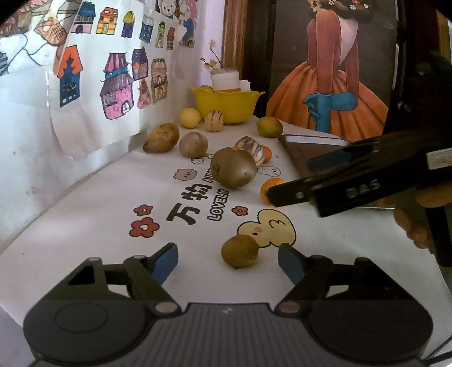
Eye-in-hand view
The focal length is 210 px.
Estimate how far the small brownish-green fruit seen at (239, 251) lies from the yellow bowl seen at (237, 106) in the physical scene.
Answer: 468mm
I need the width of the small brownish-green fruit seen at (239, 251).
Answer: 31mm
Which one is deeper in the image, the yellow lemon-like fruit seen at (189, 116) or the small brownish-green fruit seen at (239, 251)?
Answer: the yellow lemon-like fruit
